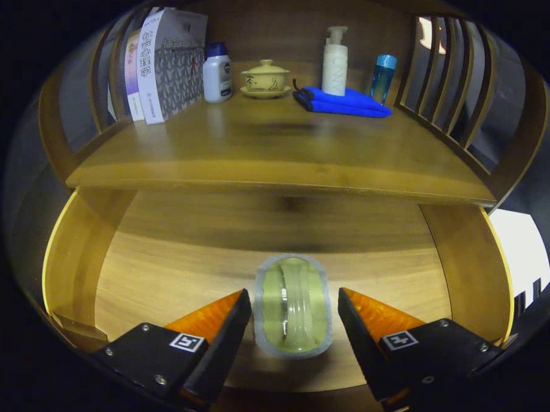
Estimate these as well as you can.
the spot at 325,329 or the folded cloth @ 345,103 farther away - the folded cloth @ 345,103
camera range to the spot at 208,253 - 22 cm
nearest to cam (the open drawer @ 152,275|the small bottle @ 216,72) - the open drawer
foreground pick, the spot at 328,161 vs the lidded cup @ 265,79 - the spot at 328,161
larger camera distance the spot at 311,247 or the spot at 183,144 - the spot at 311,247
